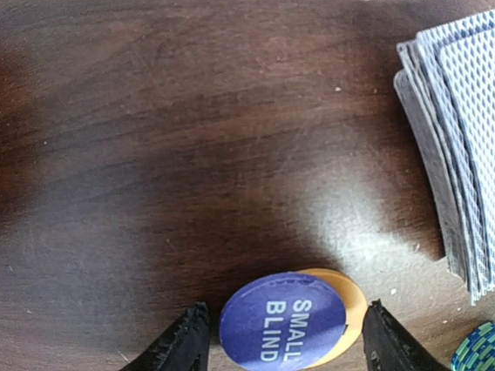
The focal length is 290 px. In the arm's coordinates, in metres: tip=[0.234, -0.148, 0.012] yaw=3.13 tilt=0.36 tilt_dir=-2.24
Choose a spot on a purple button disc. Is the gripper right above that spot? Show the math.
Purple button disc: pixel (284, 320)
Where the gripper would land: (286, 320)
Gap right in the image ~ -0.002 m
Gap up in the image ~ 0.004 m
Image right, in the arm's axes = (cos(yaw), sin(yaw)) = (cos(3.13), sin(3.13)) = (-1.000, 0.012)
Image up, in the arm's axes = (-sin(yaw), cos(yaw)) = (-0.012, -1.000)
Move = gap right * image right + gap up * image up = -0.002 * (-1.000, 0.012) + 0.004 * (-0.012, -1.000) = (0.002, -0.004) m
Goal = tip + move = (0.234, -0.148) + (0.002, -0.004) = (0.236, -0.152) m
Distance to move = sqrt(0.002**2 + (-0.004)**2) = 0.004 m
Lined up (within 0.02 m)? 0.004 < 0.02, so yes
